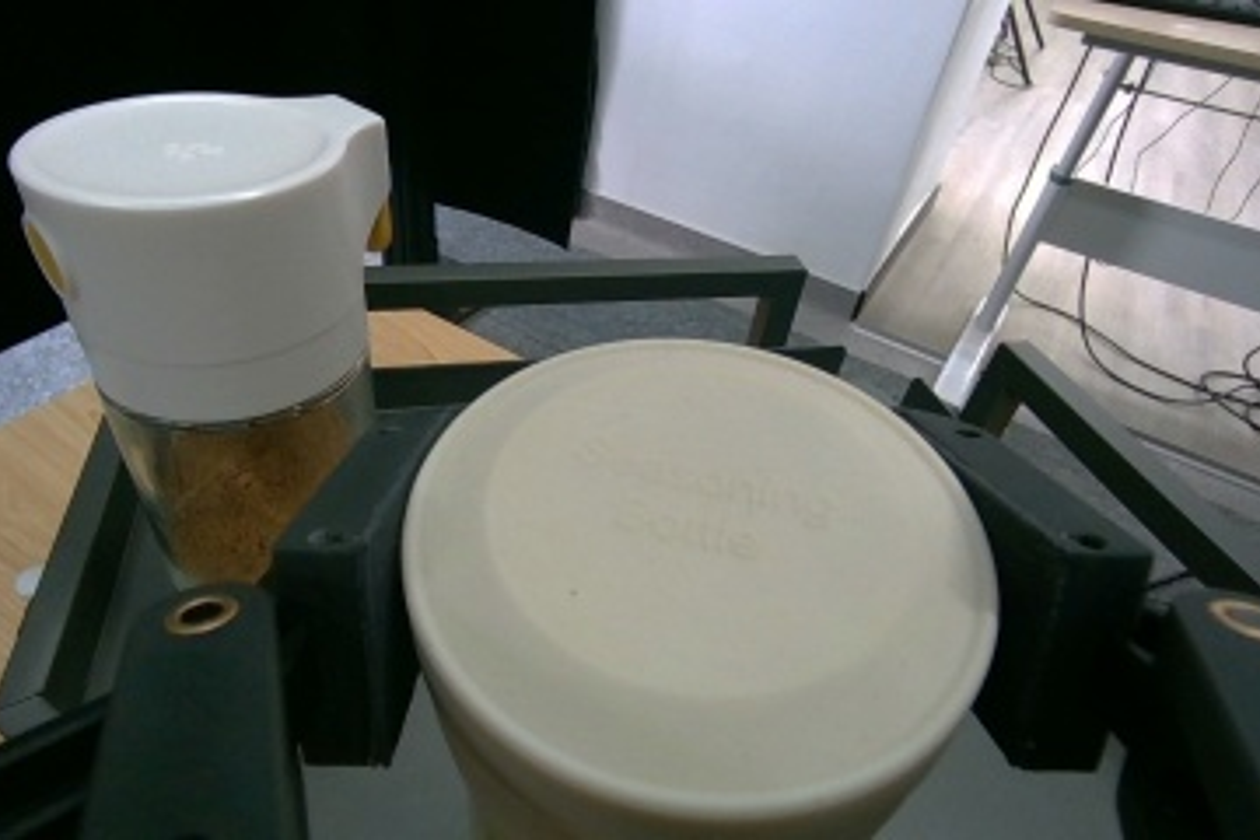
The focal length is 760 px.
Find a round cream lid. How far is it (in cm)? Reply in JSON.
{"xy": [701, 600], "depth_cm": 6.8}
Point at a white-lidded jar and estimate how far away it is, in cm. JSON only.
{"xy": [201, 197], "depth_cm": 11.7}
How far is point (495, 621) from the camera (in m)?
0.066
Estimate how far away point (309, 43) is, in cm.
126.8
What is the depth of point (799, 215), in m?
1.846
